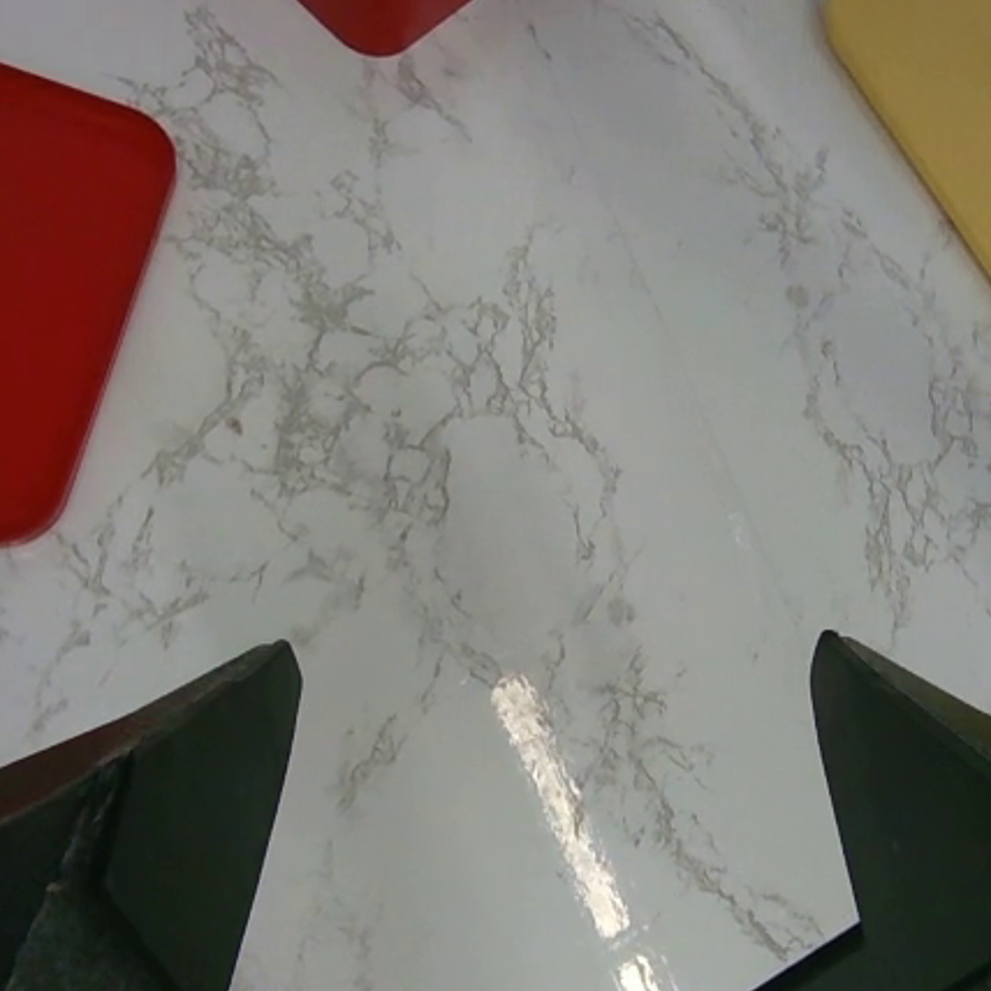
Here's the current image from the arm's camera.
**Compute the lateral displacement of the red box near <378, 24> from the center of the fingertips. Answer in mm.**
77 mm to the left.

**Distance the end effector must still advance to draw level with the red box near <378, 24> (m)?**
Roughly 0.349 m ahead of the tips.

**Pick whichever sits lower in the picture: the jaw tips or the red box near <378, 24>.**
The jaw tips are lower in the picture.

